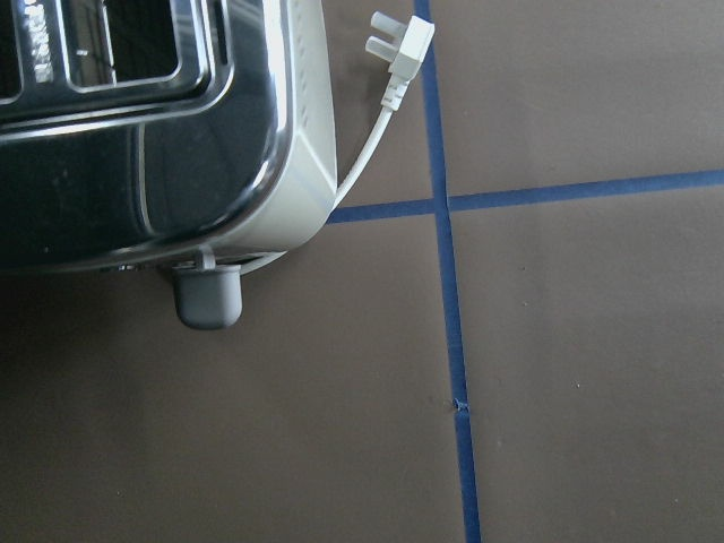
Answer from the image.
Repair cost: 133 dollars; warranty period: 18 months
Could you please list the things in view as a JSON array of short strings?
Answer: ["toaster-like appliance", "grey lever", "white cord", "white plug", "brown surface with blue lines"]
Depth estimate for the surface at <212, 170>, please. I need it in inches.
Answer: about 6.6 in
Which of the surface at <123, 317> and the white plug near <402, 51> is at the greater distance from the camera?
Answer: the surface at <123, 317>
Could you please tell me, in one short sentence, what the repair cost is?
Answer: The repair cost is 133 dollars.
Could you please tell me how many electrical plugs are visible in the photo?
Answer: One plug
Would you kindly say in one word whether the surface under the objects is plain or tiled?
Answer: Tiled
